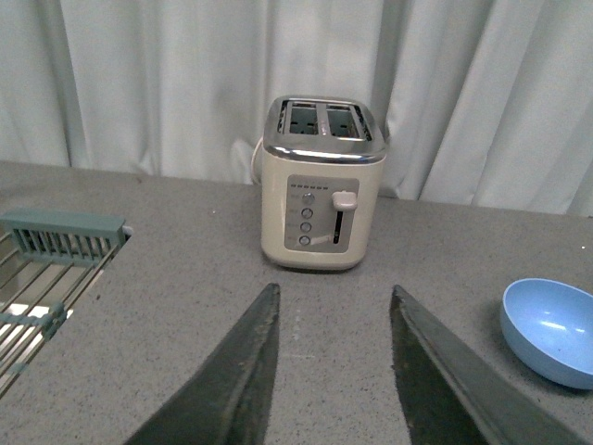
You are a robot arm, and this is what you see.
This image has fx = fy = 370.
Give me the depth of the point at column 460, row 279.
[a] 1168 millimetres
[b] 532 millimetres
b

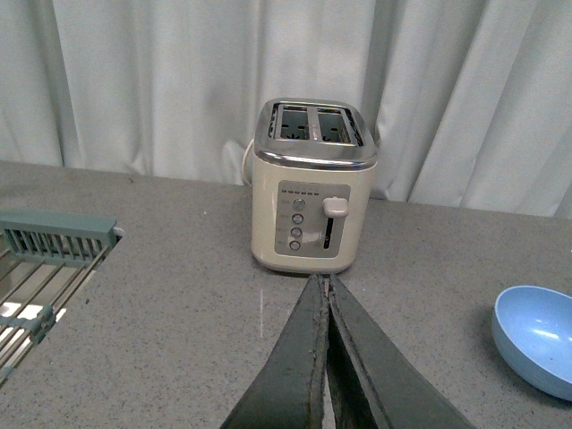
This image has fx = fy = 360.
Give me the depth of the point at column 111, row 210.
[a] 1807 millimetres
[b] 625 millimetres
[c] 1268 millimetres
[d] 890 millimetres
b

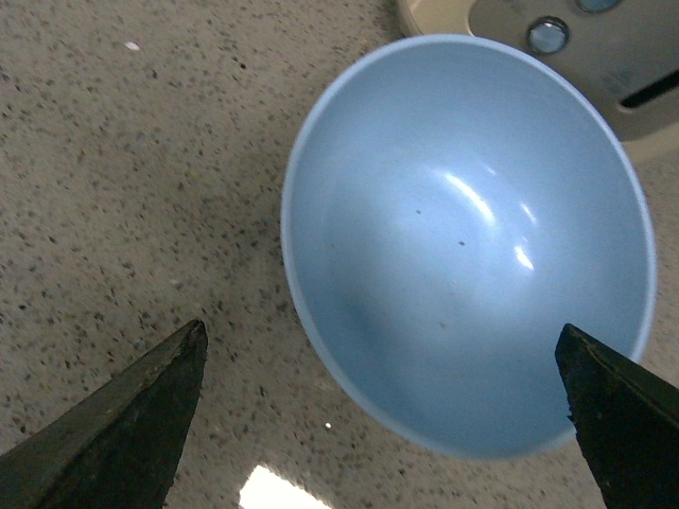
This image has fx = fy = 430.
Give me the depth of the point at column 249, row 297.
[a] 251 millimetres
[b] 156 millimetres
b

